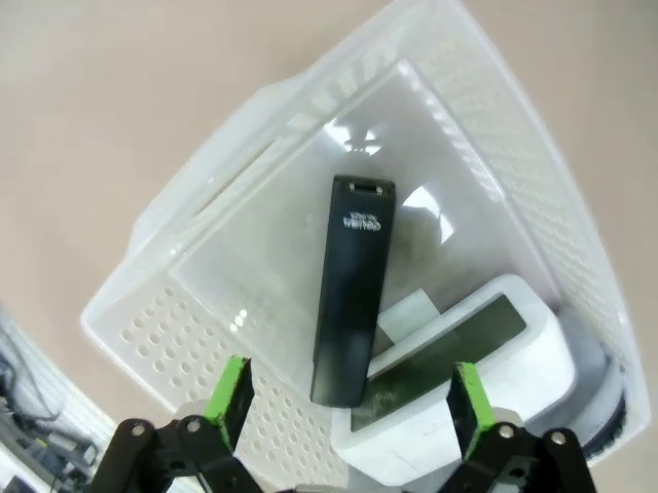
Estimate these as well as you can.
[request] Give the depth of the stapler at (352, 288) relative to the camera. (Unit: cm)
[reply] 18.0 cm
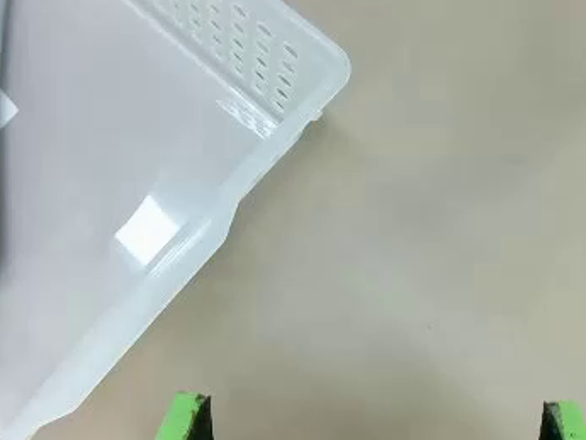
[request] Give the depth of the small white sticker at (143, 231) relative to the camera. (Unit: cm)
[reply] 25.7 cm
